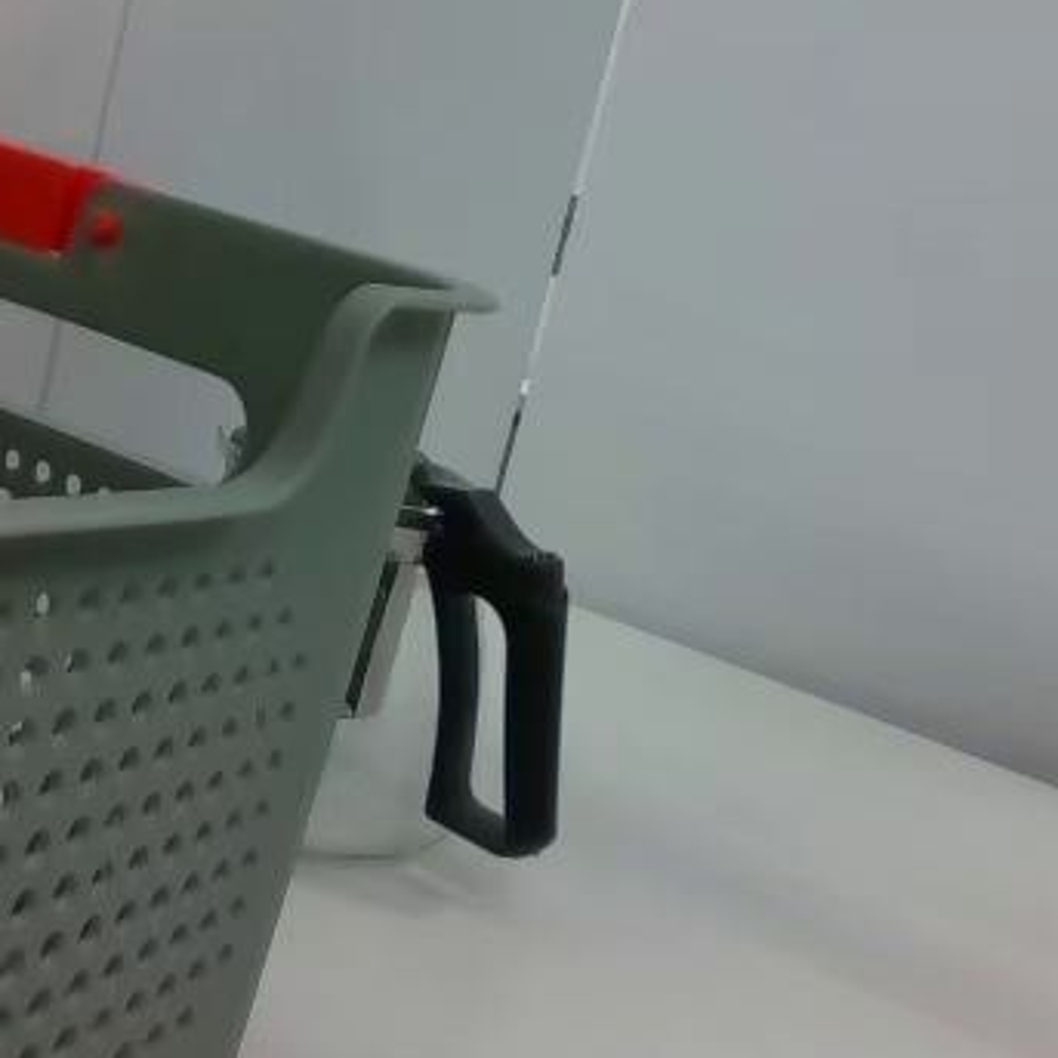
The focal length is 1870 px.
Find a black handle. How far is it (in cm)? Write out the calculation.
Position in the image: (476, 550)
Endpoints: (490, 493), (501, 857)
Apparent size = √((501 − 490)² + (857 − 493)²) = 364 px
Real size ≈ 10.9 cm
Depth = focal length × real size / apparent size = 1870 × 10.9 / 364 = 56.0 cm
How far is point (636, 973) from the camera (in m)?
0.555
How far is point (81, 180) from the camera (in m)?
0.459
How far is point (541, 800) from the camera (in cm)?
55.5
